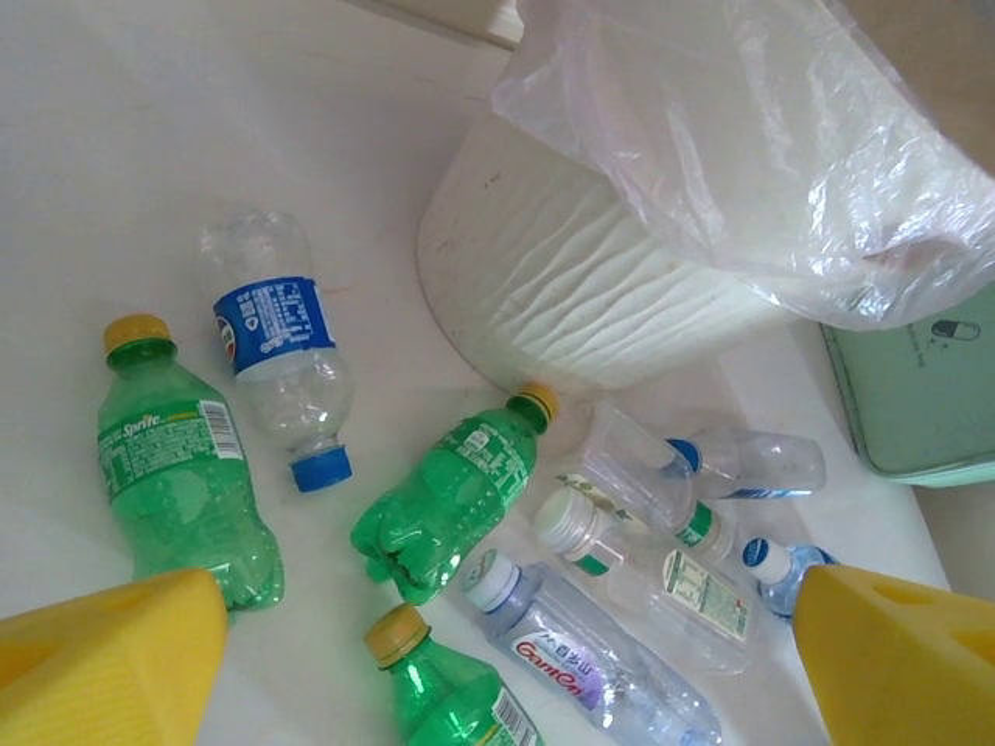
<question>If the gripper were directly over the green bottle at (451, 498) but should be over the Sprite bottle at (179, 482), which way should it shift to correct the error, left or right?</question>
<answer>left</answer>
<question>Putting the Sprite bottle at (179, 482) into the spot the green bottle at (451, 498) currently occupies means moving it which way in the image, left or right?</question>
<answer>right</answer>
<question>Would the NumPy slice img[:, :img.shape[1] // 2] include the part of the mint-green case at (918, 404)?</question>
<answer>no</answer>
